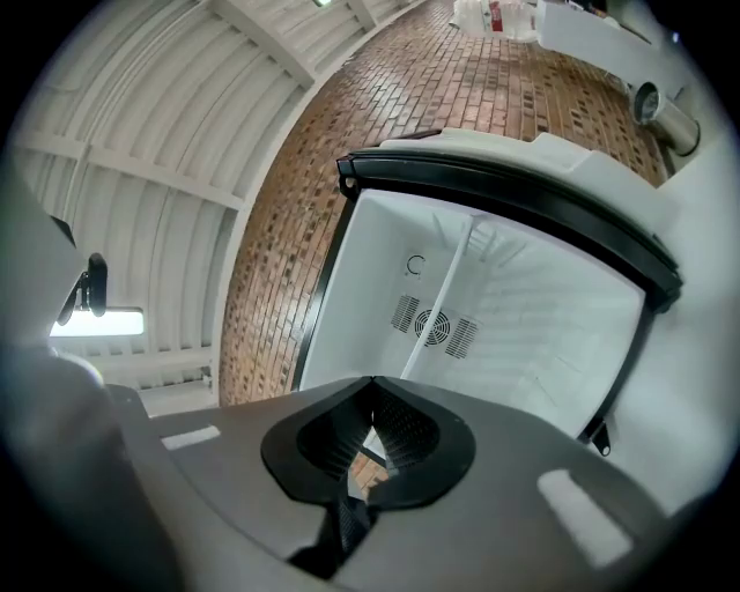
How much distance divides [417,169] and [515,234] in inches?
5.08

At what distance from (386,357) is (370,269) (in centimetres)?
24.4

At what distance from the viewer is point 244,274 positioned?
1071 millimetres

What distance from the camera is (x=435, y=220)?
22.8 cm

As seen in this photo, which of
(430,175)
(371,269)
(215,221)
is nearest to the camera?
(430,175)

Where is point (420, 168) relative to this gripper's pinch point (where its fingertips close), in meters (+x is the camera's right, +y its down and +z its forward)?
(0.059, -0.185, 0.052)

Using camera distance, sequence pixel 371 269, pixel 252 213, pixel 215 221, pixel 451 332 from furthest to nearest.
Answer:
pixel 215 221, pixel 252 213, pixel 451 332, pixel 371 269

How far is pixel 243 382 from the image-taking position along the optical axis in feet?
3.476

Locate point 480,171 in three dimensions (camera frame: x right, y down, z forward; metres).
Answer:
(0.102, -0.113, 0.128)

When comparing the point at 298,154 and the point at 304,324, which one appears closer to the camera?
the point at 304,324

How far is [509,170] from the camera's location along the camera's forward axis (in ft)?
0.374

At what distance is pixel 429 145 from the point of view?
0.157 m

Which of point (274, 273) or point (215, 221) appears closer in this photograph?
point (274, 273)

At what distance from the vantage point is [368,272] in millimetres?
313

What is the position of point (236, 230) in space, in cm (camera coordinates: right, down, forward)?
(-114.8, -52.7, 121.8)

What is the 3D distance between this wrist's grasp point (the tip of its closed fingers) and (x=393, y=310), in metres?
0.331

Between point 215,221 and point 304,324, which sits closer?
point 304,324

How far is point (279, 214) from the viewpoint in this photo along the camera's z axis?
92.6 centimetres

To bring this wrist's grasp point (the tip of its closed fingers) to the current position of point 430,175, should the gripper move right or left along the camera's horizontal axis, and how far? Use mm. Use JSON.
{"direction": "right", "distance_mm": 69}

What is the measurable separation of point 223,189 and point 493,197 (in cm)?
203.6

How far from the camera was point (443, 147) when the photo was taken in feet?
0.488

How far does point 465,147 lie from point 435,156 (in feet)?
0.122

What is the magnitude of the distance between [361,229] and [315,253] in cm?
57.5

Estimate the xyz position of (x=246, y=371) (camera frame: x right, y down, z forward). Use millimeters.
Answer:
(-890, 567, 1026)

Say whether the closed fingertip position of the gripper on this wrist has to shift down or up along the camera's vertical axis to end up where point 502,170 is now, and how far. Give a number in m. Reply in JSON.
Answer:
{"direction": "up", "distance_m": 0.165}

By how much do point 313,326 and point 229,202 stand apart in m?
1.617

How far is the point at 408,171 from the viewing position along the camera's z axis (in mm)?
167
